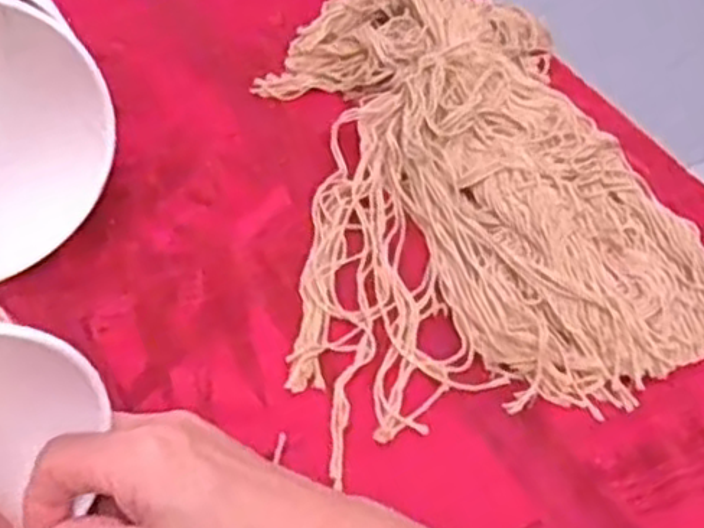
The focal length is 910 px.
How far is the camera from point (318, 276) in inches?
20.20

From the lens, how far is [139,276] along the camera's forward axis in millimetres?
504

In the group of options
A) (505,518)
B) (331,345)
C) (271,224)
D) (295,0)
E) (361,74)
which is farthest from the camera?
(295,0)

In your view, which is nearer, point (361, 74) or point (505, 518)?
point (505, 518)

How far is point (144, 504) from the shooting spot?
0.340 meters

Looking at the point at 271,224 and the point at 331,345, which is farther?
the point at 271,224

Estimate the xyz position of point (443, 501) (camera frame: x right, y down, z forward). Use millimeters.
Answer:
(43, 112, 429)

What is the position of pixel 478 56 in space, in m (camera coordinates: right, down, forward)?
(0.084, -0.138, 0.600)

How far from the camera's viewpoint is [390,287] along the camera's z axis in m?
0.513

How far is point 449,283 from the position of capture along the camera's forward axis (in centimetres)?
50.9

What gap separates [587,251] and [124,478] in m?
0.291

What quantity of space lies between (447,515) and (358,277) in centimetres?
14.8

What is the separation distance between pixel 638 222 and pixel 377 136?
0.169m

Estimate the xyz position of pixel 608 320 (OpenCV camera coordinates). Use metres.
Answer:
(0.138, 0.031, 0.486)

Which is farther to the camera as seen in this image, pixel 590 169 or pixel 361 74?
pixel 361 74

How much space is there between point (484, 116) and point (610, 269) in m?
0.138

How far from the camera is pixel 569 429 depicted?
1.512 ft

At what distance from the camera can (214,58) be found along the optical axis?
647 millimetres

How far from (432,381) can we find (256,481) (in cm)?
14.3

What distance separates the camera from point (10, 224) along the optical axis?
0.502 m

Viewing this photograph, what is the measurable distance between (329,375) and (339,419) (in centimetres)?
2.6

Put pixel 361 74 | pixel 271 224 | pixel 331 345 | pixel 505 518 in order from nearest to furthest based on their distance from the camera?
pixel 505 518 < pixel 331 345 < pixel 271 224 < pixel 361 74

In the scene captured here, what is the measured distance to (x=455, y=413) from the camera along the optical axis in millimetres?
459
